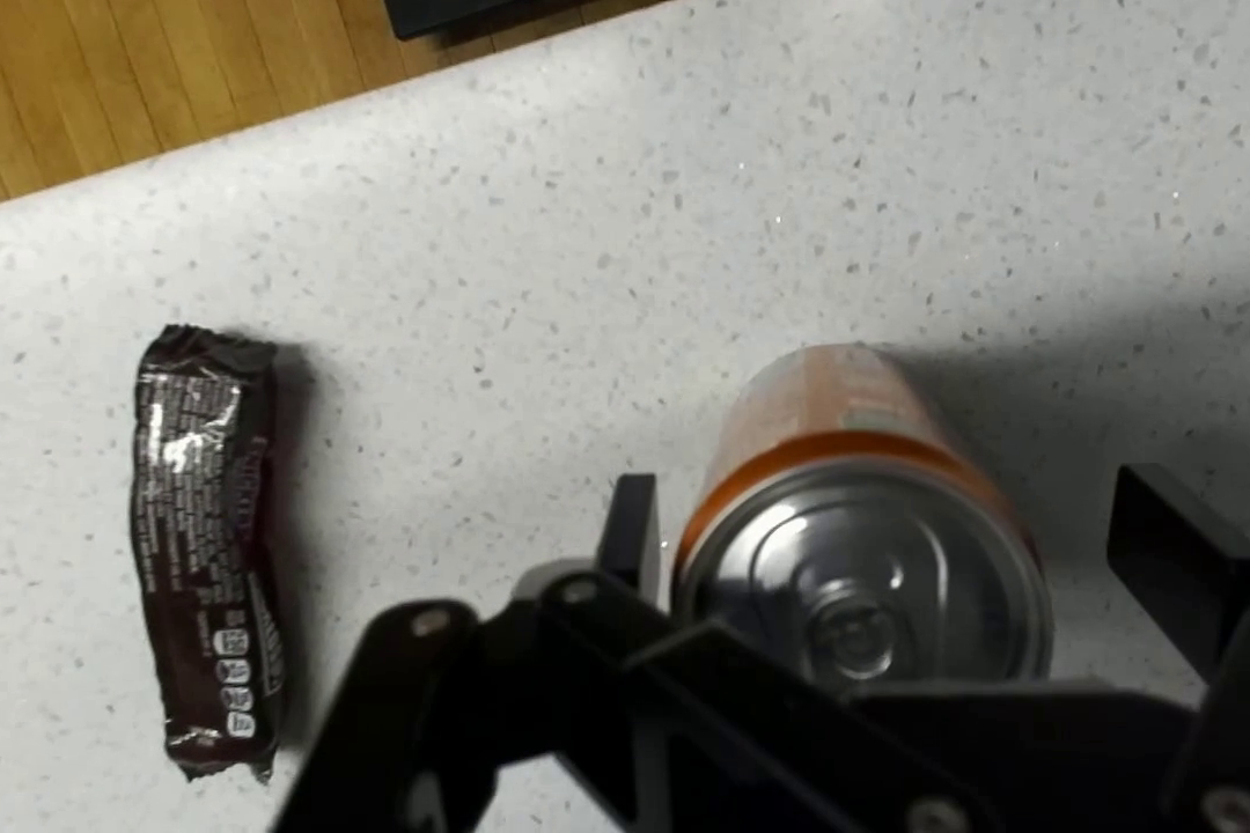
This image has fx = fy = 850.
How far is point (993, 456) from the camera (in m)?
0.220
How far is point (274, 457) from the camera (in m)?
0.233
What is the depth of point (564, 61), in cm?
20.8
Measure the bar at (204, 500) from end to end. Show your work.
Actual span ≈ 12.2 cm
Edges: (199, 329), (213, 773)
Apparent span = √((213 − 199)² + (773 − 329)²) = 444 px
